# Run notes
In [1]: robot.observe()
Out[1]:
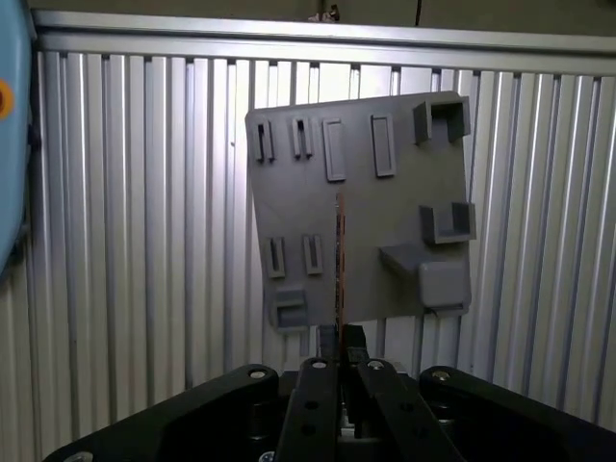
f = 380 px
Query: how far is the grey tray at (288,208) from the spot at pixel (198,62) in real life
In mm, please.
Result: 161 millimeters
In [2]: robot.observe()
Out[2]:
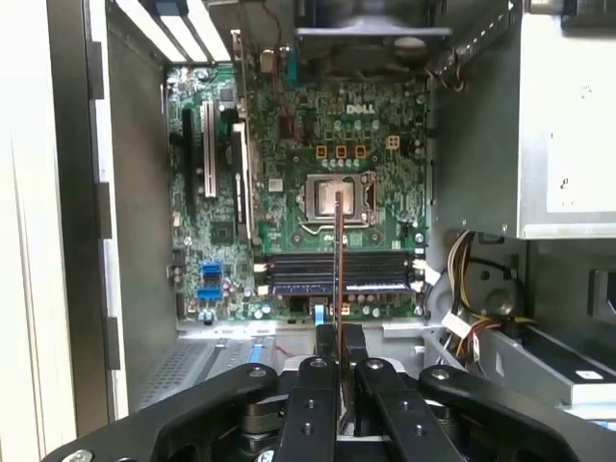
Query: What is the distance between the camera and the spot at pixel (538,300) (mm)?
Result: 363 millimeters
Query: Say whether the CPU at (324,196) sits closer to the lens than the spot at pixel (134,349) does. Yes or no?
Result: No
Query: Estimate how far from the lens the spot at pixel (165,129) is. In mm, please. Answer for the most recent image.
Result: 358 millimeters
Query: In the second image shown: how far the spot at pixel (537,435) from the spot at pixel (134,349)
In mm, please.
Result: 277 millimeters
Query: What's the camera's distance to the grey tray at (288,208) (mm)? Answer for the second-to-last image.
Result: 365 millimeters
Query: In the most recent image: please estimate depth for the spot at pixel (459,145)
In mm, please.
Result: 309 millimeters
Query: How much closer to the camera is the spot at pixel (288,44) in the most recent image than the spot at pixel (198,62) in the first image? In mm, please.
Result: 58 millimeters
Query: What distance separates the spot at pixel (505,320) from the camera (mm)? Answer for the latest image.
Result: 329 millimeters
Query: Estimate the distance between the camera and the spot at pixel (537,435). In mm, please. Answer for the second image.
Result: 82 millimeters
